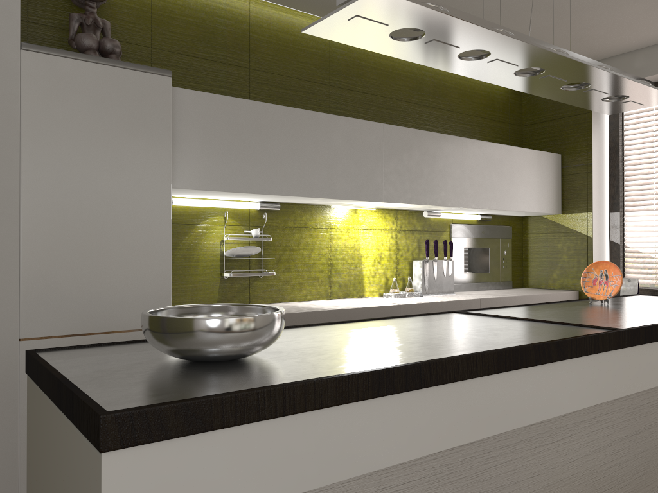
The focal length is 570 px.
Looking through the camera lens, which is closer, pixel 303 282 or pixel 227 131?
pixel 227 131

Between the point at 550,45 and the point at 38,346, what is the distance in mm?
2047

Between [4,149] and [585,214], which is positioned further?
[585,214]

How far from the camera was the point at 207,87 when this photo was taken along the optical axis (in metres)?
2.85

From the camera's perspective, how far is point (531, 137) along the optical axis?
4322 millimetres

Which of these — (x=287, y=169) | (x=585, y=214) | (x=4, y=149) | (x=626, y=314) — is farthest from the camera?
(x=585, y=214)

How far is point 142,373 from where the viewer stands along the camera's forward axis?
1093mm

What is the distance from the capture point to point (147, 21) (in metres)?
2.68

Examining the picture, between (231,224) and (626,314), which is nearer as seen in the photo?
(626,314)

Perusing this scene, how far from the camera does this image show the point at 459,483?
155 cm

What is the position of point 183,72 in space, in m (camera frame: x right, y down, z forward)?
(-0.71, -0.85, 2.78)

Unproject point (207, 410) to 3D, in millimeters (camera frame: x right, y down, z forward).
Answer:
(-191, 258, 895)

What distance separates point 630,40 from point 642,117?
0.58 meters

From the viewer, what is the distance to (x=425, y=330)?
1694mm

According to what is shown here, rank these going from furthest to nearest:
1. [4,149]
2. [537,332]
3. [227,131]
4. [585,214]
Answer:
1. [585,214]
2. [227,131]
3. [4,149]
4. [537,332]

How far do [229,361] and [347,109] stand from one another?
243 cm

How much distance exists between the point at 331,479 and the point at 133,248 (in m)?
1.42

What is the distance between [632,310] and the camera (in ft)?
7.41

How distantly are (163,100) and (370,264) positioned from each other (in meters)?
1.67

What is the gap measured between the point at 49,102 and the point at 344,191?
1.43 metres

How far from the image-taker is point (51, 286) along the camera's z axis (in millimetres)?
2000

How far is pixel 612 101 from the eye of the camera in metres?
2.37

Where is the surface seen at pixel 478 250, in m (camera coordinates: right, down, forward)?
(1.06, 0.03, 4.05)
